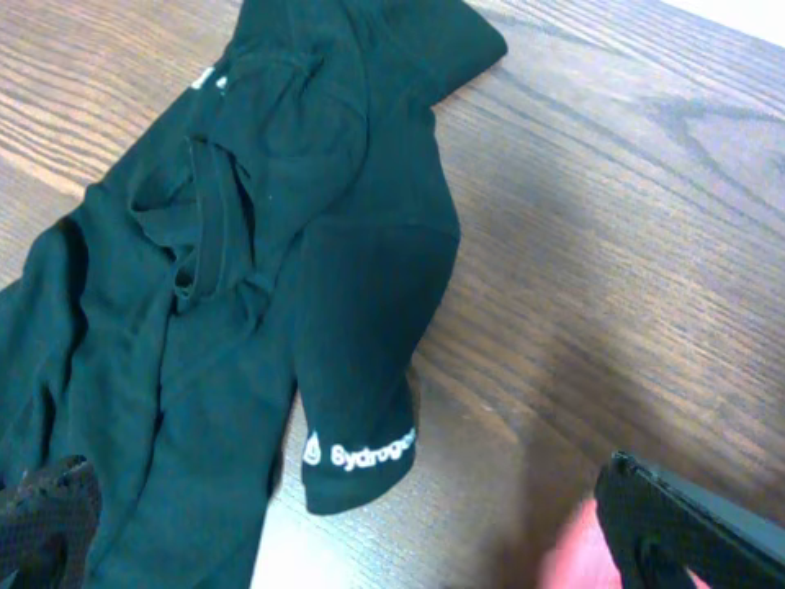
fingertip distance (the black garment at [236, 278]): 217 mm
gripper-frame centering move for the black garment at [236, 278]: left by 64 mm, down by 51 mm
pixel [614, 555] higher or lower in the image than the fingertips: lower
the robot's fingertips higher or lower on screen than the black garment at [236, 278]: lower
